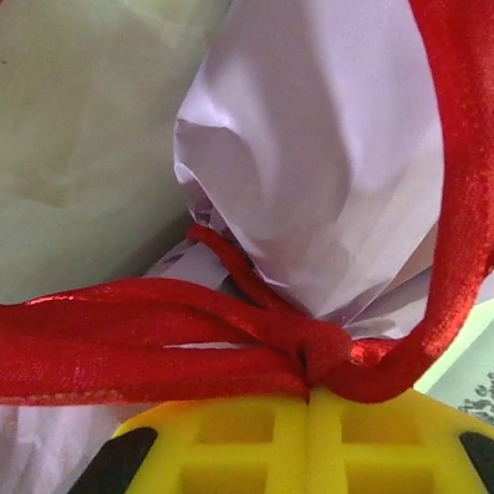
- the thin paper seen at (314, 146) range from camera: 0.08 metres
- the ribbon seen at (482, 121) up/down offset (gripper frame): 0.05 metres up
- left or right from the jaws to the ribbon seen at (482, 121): Right
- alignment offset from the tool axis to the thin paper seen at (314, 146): 0.00 metres right, 0.05 metres up
